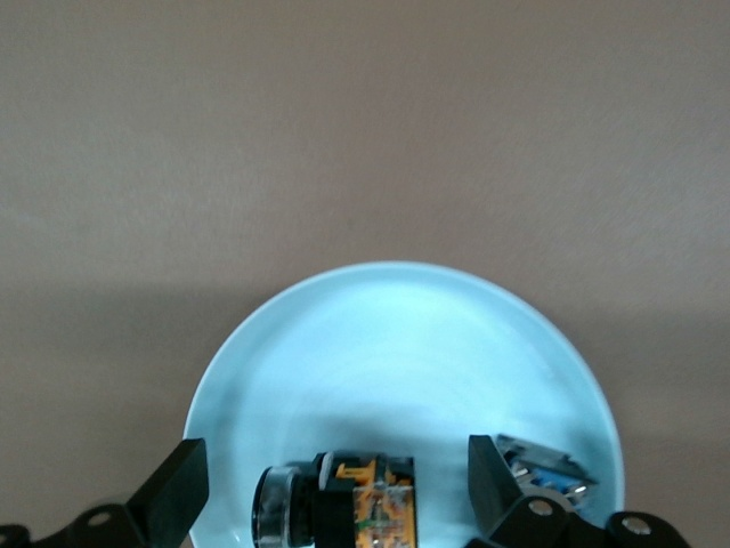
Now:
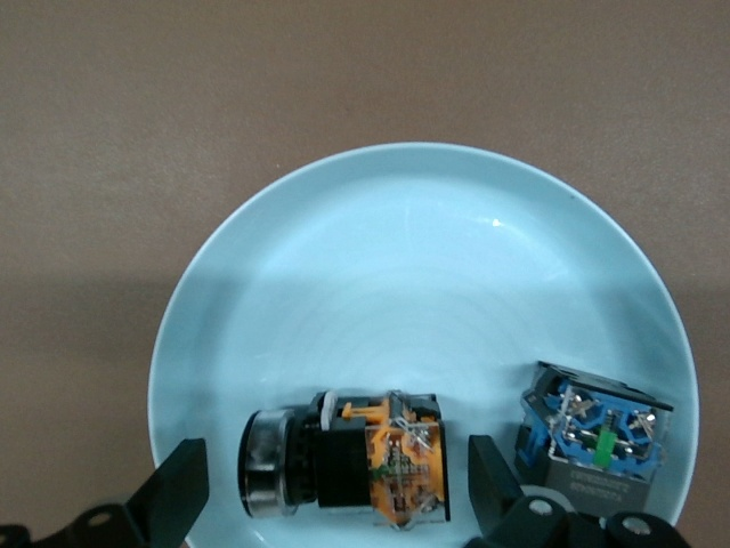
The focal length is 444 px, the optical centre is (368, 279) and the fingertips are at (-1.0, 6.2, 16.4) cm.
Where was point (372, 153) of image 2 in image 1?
[368, 268]
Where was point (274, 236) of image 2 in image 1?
[287, 325]
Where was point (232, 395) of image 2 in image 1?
[247, 451]
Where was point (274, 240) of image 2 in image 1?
[287, 327]
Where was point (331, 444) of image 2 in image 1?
[326, 500]
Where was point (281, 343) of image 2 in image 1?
[289, 409]
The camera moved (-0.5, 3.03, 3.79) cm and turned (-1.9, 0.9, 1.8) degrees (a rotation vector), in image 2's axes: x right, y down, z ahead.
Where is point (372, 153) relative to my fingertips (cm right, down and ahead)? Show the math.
In image 1: (368, 268)
Lens distortion: small
Without the rotation = (368, 268) rotated by (1.9, -0.9, -1.8) degrees = (360, 253)
Shift in y = 253 - 153 = 100 px
Pixels from centre = 253 - 279 = -26 px
Depth = (focal length * move down - pixels from centre * move ahead) / shift = (444 * 3.03 - (-26) * 3.79) / 100 = (1345.32 - (-98.54)) / 100 = 1443.86 / 100 = 14.4 cm
Right of the camera = (x - centre x) * depth / focal length = (372 - 368) * 14.4 / 444 = 0.1 cm
Down from the camera = (y - centre y) * depth / focal length = (153 - 279) * 14.4 / 444 = -4.1 cm
From the fingertips = (right, down, depth) - fingertips = (0.1, -4.1, 14.4) - (-1.0, 6.2, 16.4) = (1.1, -10.3, -2.0) cm
Is that point where the fingertips would close? no
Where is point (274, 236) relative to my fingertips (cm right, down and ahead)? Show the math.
In image 1: (287, 325)
Lens distortion: small
Without the rotation = (287, 325) rotated by (1.9, -0.9, -1.8) degrees = (281, 313)
Shift in y = 313 - 236 = 77 px
Pixels from centre = 313 - 279 = 34 px
Depth = (focal length * move down - pixels from centre * move ahead) / shift = (444 * 3.03 - 34 * 3.79) / 77 = (1345.32 - 128.86) / 77 = 1216.46 / 77 = 15.8 cm
Right of the camera = (x - centre x) * depth / focal length = (274 - 368) * 15.8 / 444 = -3.3 cm
Down from the camera = (y - centre y) * depth / focal length = (236 - 279) * 15.8 / 444 = -1.5 cm
From the fingertips = (right, down, depth) - fingertips = (-3.3, -1.5, 15.8) - (-1.0, 6.2, 16.4) = (-2.3, -7.7, -0.6) cm
Is that point where the fingertips would close? no
